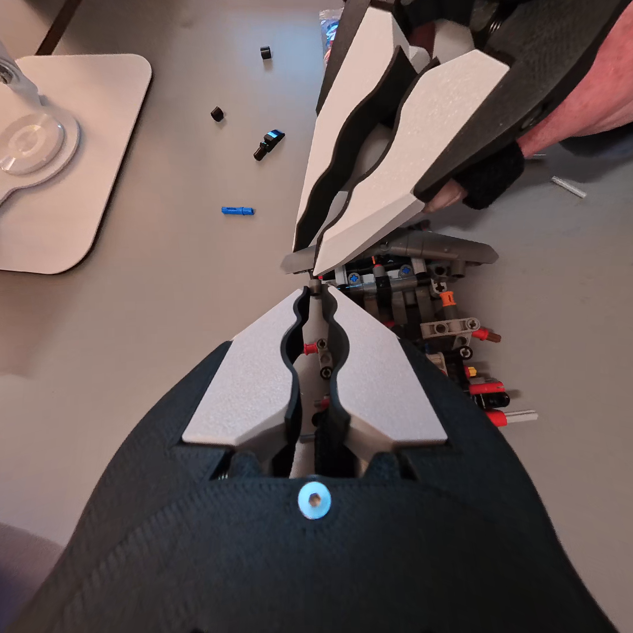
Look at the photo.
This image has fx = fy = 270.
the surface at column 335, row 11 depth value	9in
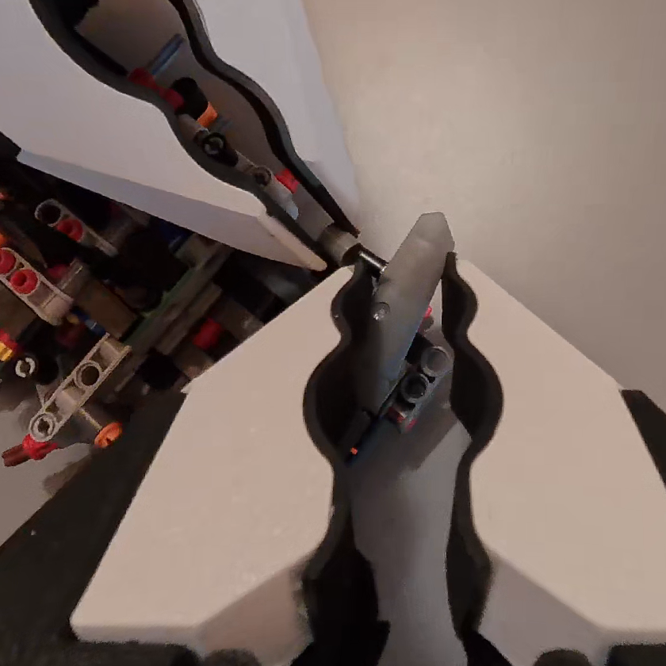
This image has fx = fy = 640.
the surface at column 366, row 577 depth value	7in
